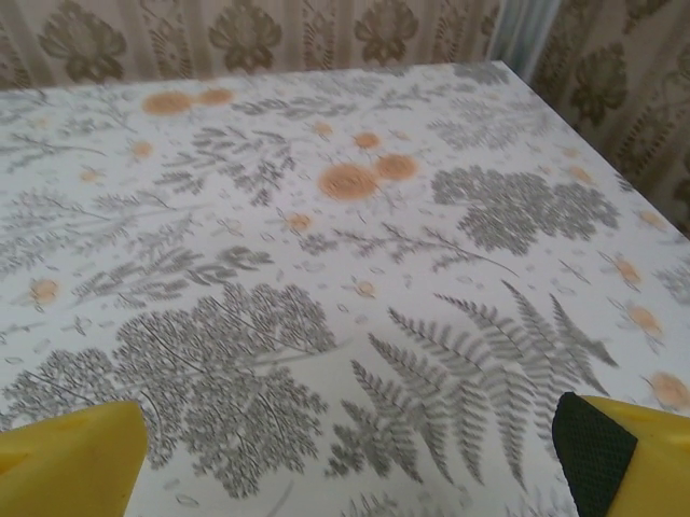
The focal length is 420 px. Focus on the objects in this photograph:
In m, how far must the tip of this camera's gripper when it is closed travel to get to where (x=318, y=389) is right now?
0.110

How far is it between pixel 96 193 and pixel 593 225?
0.336m

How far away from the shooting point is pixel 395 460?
0.591ft

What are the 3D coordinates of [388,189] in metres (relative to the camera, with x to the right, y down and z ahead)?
(0.029, -0.049, 0.299)

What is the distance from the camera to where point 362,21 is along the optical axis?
41.0cm

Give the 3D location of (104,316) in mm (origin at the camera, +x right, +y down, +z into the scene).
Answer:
(-128, 30, 218)

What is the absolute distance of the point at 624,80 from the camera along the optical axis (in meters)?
0.348

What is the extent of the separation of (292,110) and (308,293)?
19.2cm

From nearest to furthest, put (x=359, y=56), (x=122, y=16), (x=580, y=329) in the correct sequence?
(x=580, y=329) → (x=122, y=16) → (x=359, y=56)

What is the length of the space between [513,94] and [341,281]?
28.5 cm

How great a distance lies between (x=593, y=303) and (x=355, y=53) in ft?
1.091

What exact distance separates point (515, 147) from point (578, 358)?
190 millimetres

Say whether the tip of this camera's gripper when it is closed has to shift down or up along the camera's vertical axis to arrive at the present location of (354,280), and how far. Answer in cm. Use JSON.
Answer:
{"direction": "up", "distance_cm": 2.3}

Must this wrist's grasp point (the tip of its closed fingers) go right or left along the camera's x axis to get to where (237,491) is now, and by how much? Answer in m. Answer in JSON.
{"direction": "left", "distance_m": 0.046}

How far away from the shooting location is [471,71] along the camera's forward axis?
0.427 metres

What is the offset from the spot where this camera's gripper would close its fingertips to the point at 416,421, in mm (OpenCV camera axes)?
(30, 39, 98)

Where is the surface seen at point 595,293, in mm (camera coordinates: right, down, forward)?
(146, 21, 247)

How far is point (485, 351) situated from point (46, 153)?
327 mm

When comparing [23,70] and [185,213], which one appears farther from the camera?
[23,70]

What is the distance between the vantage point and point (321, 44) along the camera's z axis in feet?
1.366

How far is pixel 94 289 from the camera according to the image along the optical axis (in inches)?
9.02

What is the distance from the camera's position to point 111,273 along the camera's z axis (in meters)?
0.237

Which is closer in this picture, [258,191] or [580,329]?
[580,329]

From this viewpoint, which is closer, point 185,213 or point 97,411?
point 97,411

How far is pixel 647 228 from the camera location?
0.285 m

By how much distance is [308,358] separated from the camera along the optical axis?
0.688ft

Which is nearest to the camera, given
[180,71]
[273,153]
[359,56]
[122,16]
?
[273,153]
